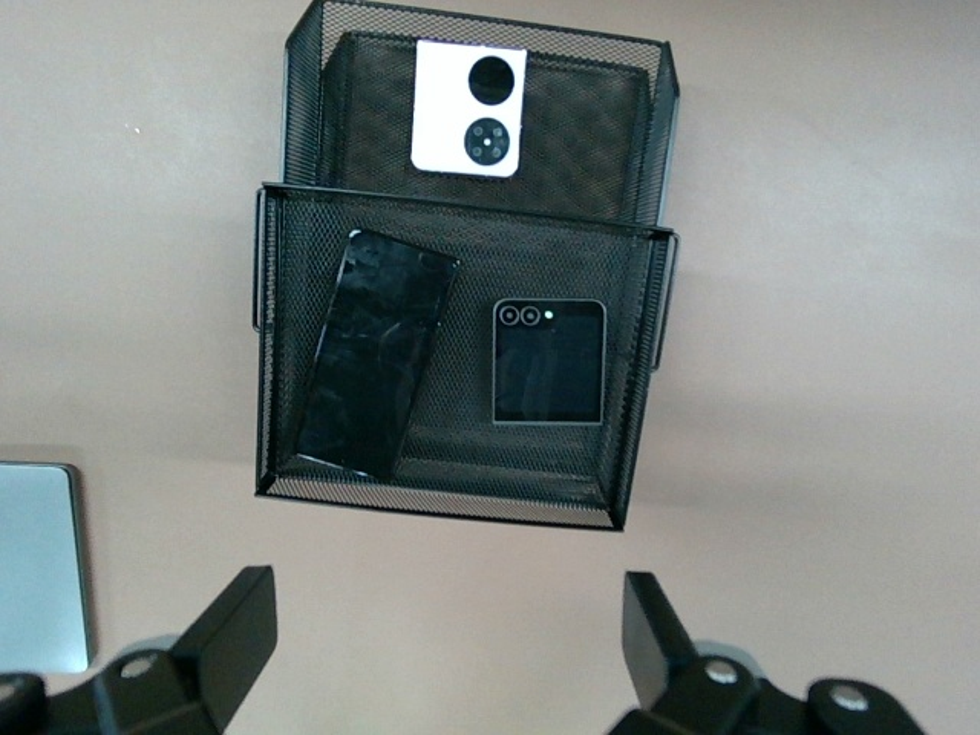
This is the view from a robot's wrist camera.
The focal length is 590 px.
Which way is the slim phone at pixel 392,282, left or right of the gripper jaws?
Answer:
Left
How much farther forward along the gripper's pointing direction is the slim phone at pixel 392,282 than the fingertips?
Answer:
About 22.6cm
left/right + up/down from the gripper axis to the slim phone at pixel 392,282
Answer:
Left: 5.1cm, then up: 9.0cm
